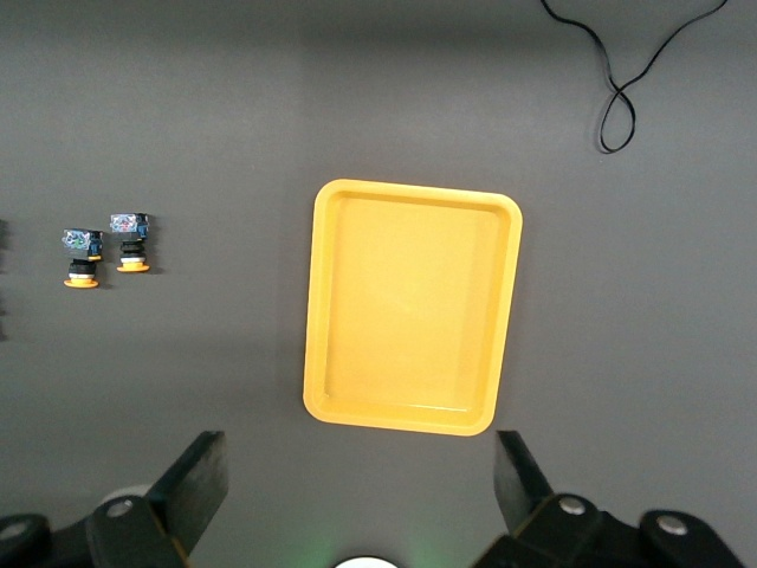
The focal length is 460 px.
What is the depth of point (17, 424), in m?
0.695
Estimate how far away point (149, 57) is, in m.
0.585
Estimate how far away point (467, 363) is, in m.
0.644
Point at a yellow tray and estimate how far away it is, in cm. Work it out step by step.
Location: (414, 263)
Opposite edges: (397, 429), (420, 187)
Apparent span = √((420 − 397)² + (429 − 187)²) = 243 px
True span ≈ 33.3 cm
Distance = focal length × true span / apparent span = 460 × 33.3 / 243 = 63.0 cm
